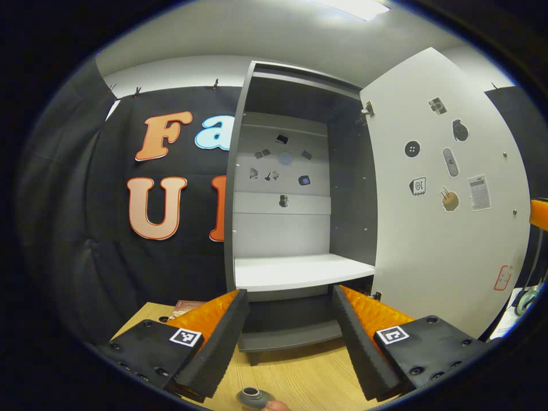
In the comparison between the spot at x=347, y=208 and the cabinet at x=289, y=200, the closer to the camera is the spot at x=347, y=208.
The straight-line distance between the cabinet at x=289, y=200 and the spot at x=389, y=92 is 0.519 m.
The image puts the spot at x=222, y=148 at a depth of 0.789 m.
